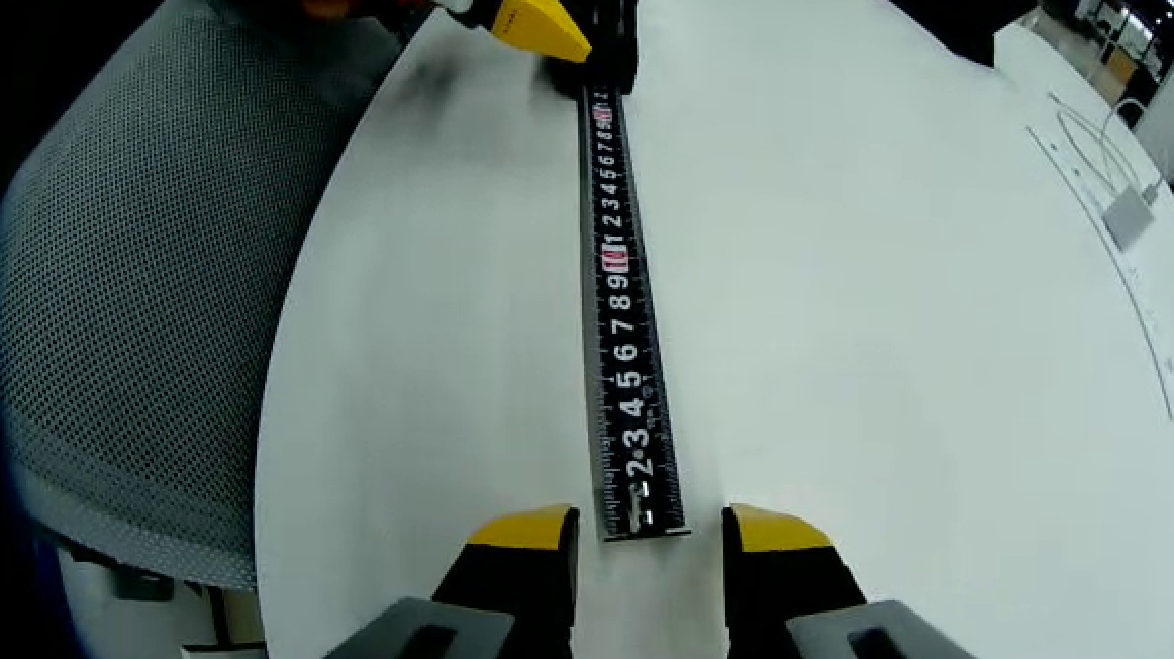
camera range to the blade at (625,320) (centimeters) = 15
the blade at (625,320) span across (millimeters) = 26
